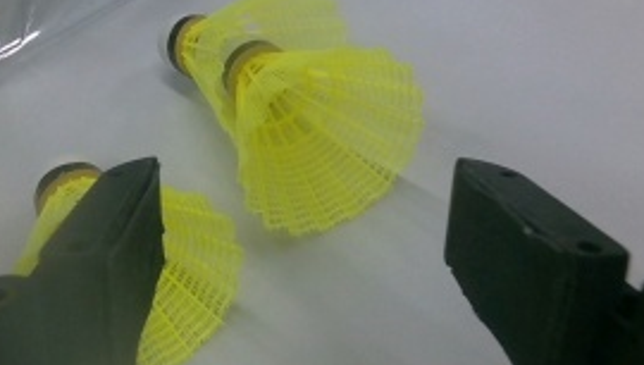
Depth of the spot at pixel (137,84) from the viewer?

226 mm, roughly.

Tell me how much more distant the spot at pixel (254,8) is than the spot at pixel (63,339).

116 mm, approximately.

What's the straight distance from the spot at pixel (385,113) over to the spot at pixel (254,8)?

approx 60 mm

what is distance of the spot at pixel (420,277) to the camera

The depth is 167 mm.

